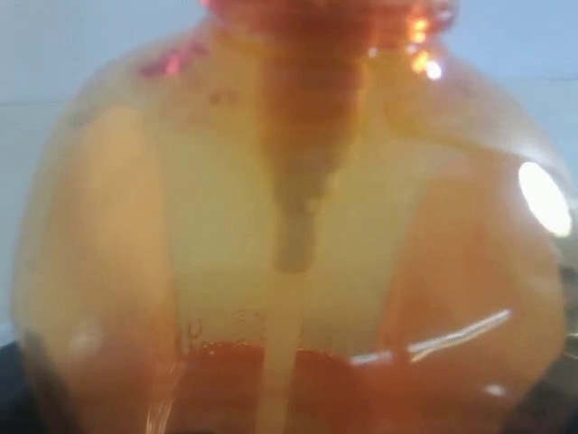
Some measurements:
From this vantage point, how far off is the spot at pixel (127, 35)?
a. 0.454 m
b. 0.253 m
a.
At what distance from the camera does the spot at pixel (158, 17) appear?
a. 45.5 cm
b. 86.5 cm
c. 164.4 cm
a.
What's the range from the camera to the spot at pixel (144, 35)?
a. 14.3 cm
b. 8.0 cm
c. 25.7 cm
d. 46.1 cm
d.
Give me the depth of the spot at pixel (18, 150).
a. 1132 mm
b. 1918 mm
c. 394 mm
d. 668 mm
c.
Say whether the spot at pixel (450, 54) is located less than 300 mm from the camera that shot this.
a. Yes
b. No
b.
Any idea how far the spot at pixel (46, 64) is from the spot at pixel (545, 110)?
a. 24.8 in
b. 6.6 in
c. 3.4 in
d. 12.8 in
a.
